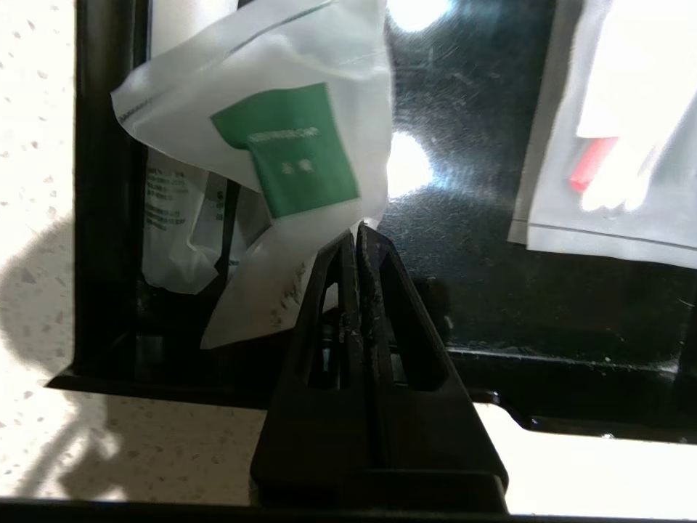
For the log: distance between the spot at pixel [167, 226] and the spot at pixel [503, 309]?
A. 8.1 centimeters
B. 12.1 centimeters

B.

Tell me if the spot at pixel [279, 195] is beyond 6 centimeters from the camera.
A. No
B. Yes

B.

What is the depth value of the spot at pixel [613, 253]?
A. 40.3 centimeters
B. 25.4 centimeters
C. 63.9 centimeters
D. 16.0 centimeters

D.

